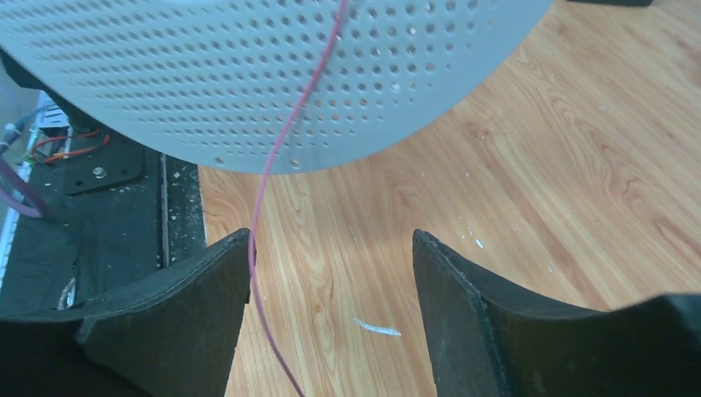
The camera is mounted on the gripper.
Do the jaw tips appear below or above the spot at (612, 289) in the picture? Above.
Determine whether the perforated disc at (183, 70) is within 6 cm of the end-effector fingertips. No.
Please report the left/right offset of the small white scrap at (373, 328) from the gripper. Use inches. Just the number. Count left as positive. -1.0
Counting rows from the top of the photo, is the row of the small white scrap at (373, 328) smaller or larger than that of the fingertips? Larger.
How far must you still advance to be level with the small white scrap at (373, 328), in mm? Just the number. 7
